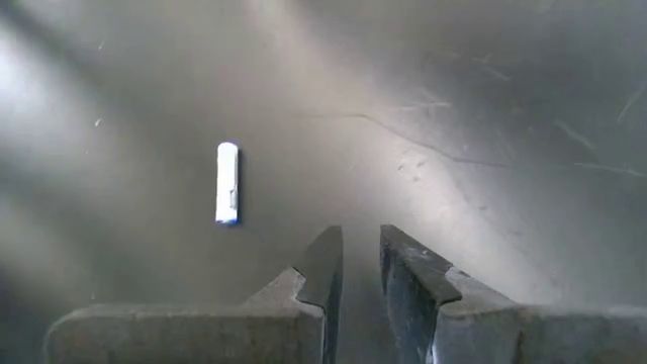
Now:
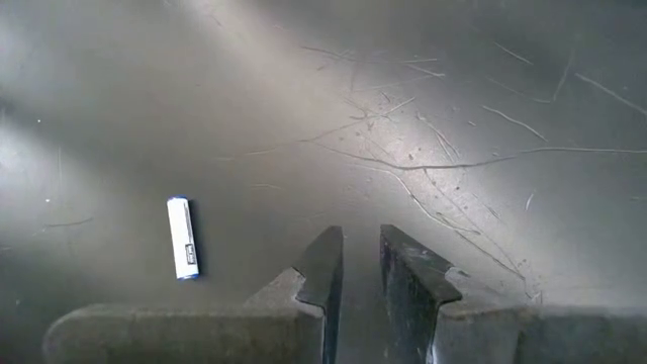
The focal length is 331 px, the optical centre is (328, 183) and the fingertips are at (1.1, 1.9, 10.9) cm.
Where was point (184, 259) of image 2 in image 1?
[226, 202]
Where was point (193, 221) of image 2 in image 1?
[240, 170]
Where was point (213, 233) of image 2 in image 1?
[258, 184]
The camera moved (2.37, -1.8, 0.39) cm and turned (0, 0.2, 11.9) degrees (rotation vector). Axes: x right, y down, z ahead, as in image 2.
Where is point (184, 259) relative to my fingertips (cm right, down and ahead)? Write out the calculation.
Match in image 1: (226, 202)
Lens distortion: small
Without the rotation = (226, 202) rotated by (0, -0.2, -11.9) degrees = (231, 223)
Disparity in x = 231 − 184 = 47 px
Pixels from centre = 231 − 328 = -97 px
Depth = (focal length × move right − pixels from centre × move ahead) ÷ disparity = (331 × 2.37 − (-97) × 0.39) ÷ 47 = (784.47 − (-37.83)) ÷ 47 = 822.3 ÷ 47 = 17.5 cm
Right of the camera = (x − centre x) × depth ÷ focal length = (184 − 328) × 17.5 ÷ 331 = -7.6 cm
Down from the camera = (y − centre y) × depth ÷ focal length = (259 − 183) × 17.5 ÷ 331 = 4.0 cm
From the fingertips = (right, down, depth) − fingertips = (-7.6, 4.0, 17.5) − (1.1, 1.9, 10.9) = (-8.7, 2.1, 6.6) cm
Would the fingertips close on that exact spot? no
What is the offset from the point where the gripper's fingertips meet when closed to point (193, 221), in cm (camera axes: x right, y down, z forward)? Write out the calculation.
Match in image 1: (240, 170)
Lens distortion: small
Without the rotation = (240, 170) rotated by (0, -0.2, -11.9) degrees = (238, 189)
Disparity in x = 238 − 193 = 45 px
Pixels from centre = 238 − 328 = -90 px
Depth = (focal length × move right − pixels from centre × move ahead) ÷ disparity = (331 × 2.37 − (-90) × 0.39) ÷ 45 = (784.47 − (-35.1)) ÷ 45 = 819.57 ÷ 45 = 18.2 cm
Right of the camera = (x − centre x) × depth ÷ focal length = (193 − 328) × 18.2 ÷ 331 = -7.4 cm
Down from the camera = (y − centre y) × depth ÷ focal length = (221 − 183) × 18.2 ÷ 331 = 2.1 cm
From the fingertips = (right, down, depth) − fingertips = (-7.4, 2.1, 18.2) − (1.1, 1.9, 10.9) = (-8.5, 0.2, 7.3) cm
Would the fingertips close on that exact spot? no
